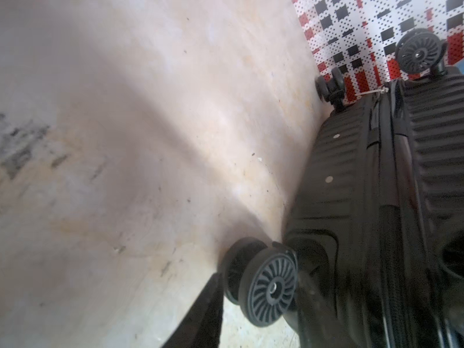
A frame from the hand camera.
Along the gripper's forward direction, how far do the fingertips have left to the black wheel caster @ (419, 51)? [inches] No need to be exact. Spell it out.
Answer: Eleven inches.
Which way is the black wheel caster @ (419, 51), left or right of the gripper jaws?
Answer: Right.
